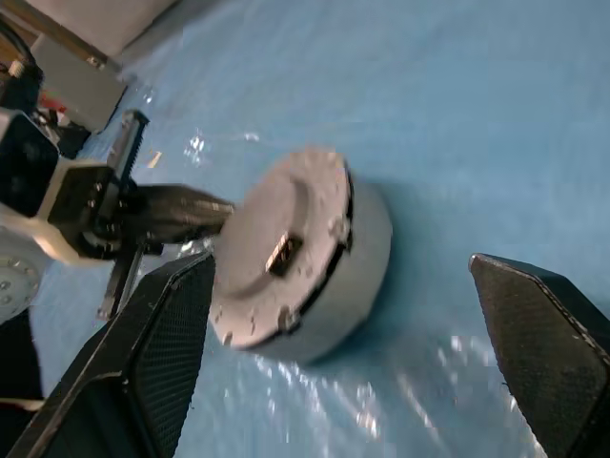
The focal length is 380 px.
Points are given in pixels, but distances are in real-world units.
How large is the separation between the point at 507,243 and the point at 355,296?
2.14 inches

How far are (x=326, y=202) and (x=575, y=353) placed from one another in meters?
0.090

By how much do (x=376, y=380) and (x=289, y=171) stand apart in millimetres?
90

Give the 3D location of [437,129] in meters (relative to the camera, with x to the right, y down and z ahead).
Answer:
(0.060, -0.044, 0.165)

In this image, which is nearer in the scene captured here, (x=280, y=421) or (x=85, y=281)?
(x=280, y=421)

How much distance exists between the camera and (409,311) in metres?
0.137

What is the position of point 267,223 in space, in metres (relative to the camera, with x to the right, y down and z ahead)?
(-0.014, -0.002, 0.153)

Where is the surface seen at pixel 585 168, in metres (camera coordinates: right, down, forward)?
(0.091, -0.019, 0.119)

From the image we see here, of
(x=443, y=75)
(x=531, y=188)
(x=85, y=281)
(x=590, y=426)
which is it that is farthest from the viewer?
(x=85, y=281)

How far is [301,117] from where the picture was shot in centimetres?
24.5

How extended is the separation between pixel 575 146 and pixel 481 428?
95mm

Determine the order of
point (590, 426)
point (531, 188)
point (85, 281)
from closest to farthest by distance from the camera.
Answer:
point (590, 426), point (531, 188), point (85, 281)

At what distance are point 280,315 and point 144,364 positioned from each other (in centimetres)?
7.4

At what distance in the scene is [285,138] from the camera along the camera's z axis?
24.7 cm

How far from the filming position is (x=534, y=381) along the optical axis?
0.074 metres

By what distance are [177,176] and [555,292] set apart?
32.4 centimetres

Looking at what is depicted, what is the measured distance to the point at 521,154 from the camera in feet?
0.443

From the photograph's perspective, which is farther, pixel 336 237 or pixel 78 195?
pixel 78 195

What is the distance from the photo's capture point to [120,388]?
0.185 feet

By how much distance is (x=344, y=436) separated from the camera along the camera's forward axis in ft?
0.436

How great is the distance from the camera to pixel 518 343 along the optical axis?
7.9 centimetres

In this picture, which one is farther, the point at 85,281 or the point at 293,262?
the point at 85,281

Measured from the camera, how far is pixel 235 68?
1.202 ft
